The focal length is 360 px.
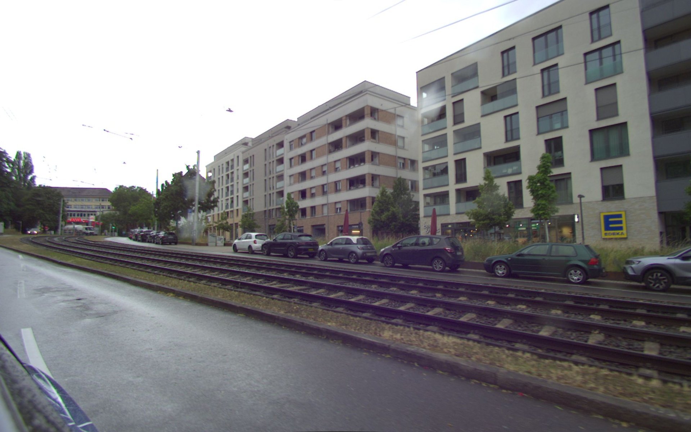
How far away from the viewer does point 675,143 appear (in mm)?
22625

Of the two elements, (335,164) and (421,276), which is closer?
(421,276)

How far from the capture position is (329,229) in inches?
2013

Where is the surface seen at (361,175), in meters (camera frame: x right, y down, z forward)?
(2.71, -4.94, 46.02)

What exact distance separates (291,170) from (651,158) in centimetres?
4674

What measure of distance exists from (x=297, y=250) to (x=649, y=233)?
2285 centimetres

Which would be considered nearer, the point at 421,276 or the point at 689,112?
the point at 421,276

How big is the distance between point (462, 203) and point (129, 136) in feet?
91.9

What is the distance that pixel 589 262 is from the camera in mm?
12417

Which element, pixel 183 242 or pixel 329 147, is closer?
pixel 183 242

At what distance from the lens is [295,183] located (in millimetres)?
58996

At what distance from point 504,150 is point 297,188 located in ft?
111

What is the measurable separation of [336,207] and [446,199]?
1692cm

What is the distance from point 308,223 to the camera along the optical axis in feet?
182

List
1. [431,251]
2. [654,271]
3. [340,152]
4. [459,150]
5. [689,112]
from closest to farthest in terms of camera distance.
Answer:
[654,271] < [431,251] < [689,112] < [459,150] < [340,152]

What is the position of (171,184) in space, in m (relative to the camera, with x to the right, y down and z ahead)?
(-23.18, -4.05, 49.37)

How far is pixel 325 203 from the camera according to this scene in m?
52.1

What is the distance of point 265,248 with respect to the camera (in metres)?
24.4

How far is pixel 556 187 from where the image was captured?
676 inches

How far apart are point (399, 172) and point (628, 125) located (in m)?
27.0

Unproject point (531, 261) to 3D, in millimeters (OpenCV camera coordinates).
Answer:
(7208, 1707, 13551)

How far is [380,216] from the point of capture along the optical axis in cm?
3259

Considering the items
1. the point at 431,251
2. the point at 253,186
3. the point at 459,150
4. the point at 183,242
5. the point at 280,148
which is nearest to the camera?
the point at 431,251
